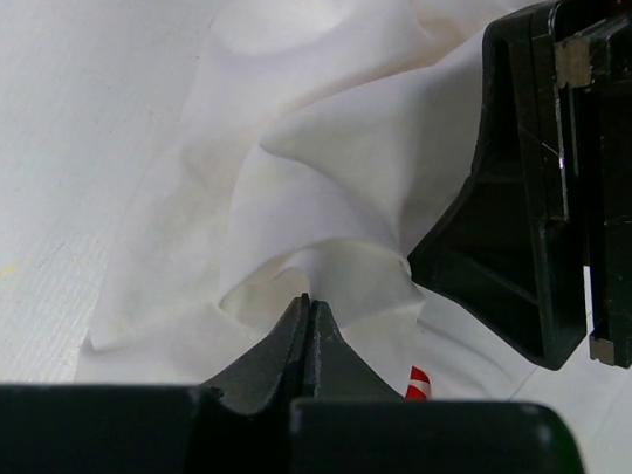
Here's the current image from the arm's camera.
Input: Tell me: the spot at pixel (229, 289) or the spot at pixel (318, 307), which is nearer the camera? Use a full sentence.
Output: Weighing the spot at pixel (229, 289) against the spot at pixel (318, 307) for camera distance, the nearer is the spot at pixel (318, 307).
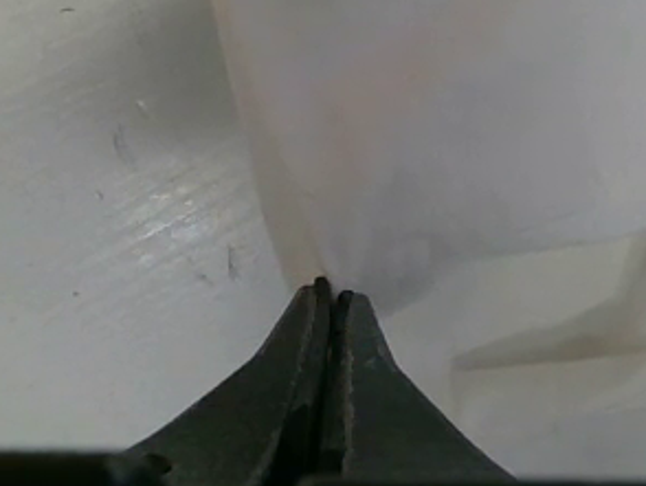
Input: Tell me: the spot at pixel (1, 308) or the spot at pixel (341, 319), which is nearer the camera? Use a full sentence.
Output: Weighing the spot at pixel (1, 308) against the spot at pixel (341, 319) for camera distance, the nearer is the spot at pixel (341, 319).
